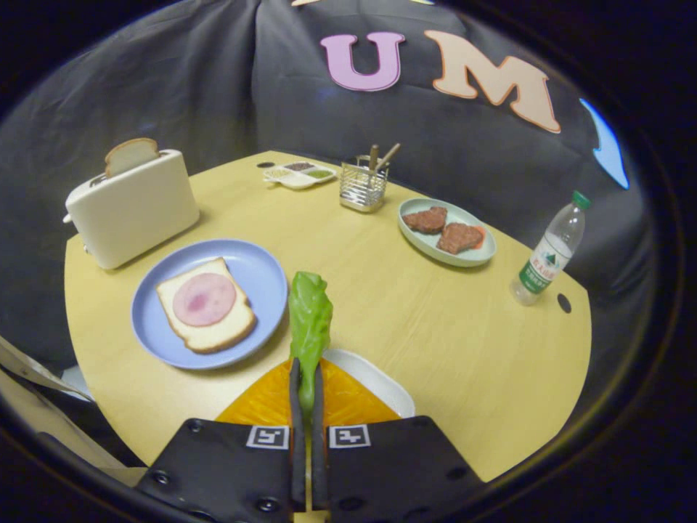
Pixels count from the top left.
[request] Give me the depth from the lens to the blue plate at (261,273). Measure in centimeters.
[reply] About 29.5 cm
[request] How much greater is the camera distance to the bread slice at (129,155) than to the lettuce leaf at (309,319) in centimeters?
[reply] About 5.5 cm
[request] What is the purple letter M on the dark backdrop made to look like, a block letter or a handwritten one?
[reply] A block letter, but the M is orange.
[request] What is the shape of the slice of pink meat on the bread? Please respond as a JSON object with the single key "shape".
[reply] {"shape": "round"}
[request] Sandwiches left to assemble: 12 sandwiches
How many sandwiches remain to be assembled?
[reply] There are 12 sandwiches left to assemble.
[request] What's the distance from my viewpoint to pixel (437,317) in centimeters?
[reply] About 30.0 cm
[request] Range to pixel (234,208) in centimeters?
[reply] About 43.9 cm
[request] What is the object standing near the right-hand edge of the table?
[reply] It is a clear plastic bottle.
